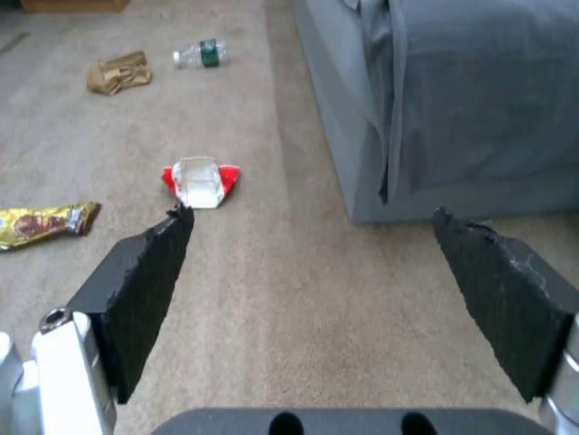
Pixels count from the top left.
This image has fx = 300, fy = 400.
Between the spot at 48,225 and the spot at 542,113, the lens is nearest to the spot at 542,113.
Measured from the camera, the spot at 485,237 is 9.6 centimeters away.
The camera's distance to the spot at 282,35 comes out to 117.6 centimeters.
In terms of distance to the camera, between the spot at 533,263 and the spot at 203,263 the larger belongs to the spot at 203,263.
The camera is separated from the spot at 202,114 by 81.8 centimeters.
